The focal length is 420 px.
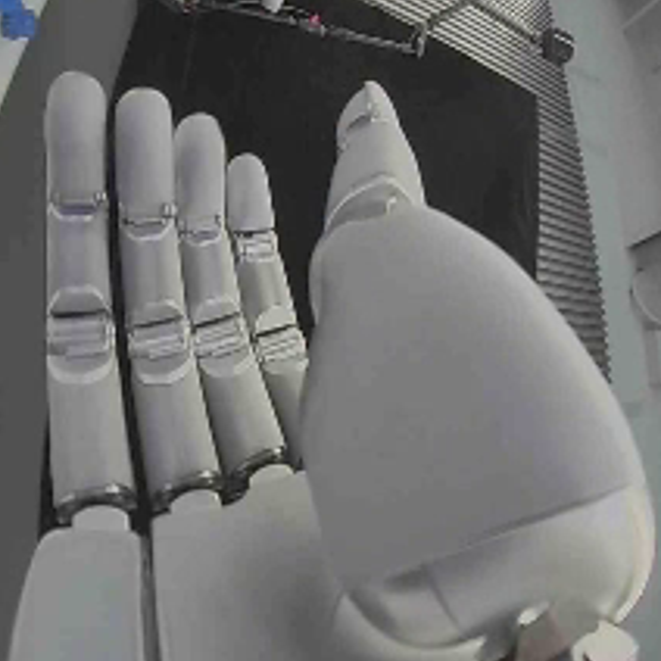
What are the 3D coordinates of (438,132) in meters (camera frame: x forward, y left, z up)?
(1.145, -0.316, 0.461)

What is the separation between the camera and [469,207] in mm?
1152

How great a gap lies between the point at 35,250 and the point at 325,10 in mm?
946

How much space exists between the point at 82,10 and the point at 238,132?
1.989 ft

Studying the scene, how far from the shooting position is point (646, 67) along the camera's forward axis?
2070 millimetres

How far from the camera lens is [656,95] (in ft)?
6.64

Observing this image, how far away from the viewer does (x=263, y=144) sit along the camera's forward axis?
0.97m

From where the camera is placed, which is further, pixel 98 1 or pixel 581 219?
pixel 581 219

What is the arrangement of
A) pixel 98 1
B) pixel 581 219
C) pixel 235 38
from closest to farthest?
pixel 98 1, pixel 235 38, pixel 581 219

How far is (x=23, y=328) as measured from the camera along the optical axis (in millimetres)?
389

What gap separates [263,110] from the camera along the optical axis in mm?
979

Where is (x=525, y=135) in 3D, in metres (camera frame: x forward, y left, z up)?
(1.275, -0.674, 0.520)

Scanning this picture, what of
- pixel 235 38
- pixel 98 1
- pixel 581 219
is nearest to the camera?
pixel 98 1

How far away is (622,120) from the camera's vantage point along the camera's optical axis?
1.93 meters

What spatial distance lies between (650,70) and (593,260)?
170.3 centimetres

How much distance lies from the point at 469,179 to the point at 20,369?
114.5 cm

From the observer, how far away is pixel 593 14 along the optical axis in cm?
204.6

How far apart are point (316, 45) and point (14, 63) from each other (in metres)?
0.94

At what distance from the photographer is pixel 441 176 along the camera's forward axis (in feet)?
3.71

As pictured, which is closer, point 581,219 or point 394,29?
point 394,29

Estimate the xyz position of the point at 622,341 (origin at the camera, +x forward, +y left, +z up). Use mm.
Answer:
(1627, -1300, -98)

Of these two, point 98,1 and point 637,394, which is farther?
point 637,394

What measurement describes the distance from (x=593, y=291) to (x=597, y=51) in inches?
57.98
